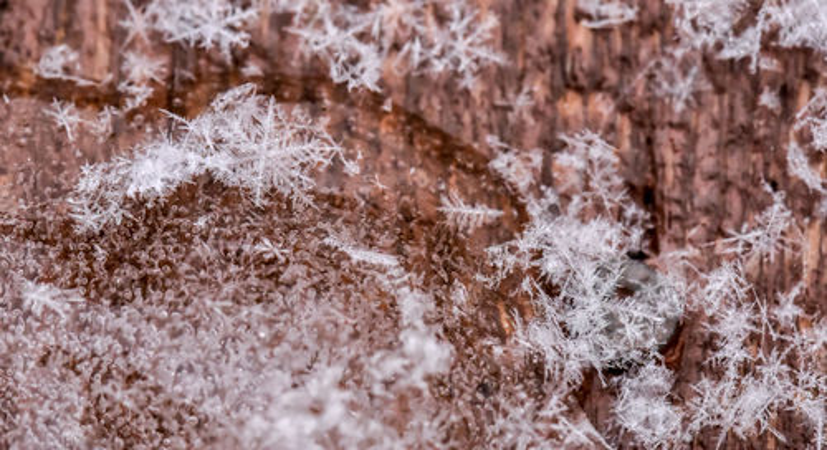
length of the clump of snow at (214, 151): 0.4 inches.
